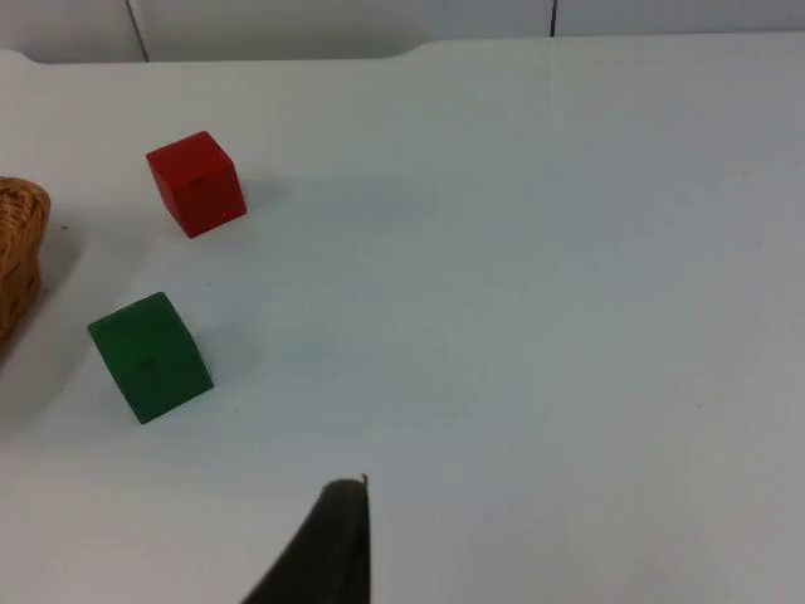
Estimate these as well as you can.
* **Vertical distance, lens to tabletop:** 39.0 cm
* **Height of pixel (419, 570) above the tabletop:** 0.0 cm
